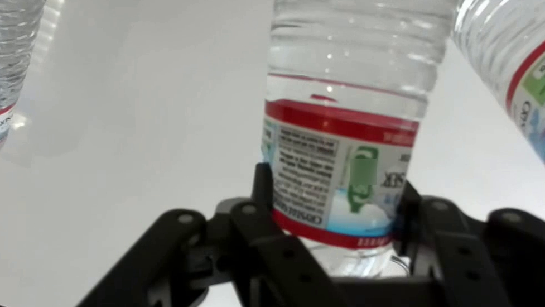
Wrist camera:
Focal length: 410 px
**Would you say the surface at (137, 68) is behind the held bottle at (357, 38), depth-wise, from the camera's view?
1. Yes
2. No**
1.

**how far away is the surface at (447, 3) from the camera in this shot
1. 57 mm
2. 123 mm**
2.

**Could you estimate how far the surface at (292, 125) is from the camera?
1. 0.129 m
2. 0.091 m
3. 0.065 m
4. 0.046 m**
1.

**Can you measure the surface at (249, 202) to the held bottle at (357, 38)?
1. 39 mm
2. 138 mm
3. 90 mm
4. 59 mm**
4.

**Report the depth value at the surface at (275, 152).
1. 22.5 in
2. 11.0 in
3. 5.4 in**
3.

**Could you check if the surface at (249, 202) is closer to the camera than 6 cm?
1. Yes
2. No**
2.

